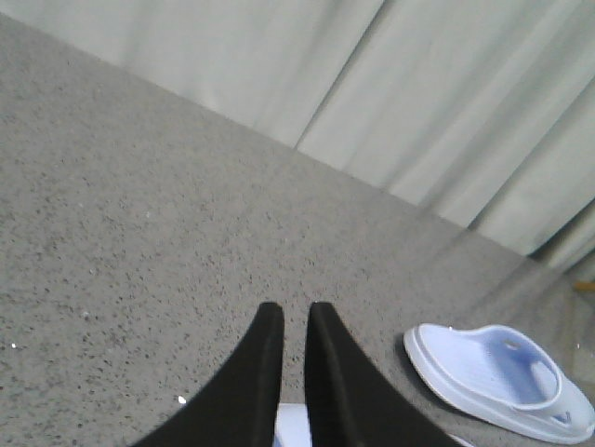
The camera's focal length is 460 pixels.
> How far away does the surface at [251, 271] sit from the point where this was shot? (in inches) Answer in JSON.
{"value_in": 16}
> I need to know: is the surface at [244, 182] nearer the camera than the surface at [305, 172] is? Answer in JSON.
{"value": true}
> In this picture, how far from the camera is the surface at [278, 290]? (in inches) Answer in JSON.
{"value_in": 16}
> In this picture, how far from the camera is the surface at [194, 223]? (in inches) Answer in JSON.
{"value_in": 16}
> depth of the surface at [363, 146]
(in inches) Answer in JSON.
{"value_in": 28}
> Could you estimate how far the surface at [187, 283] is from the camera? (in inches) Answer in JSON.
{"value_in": 13}
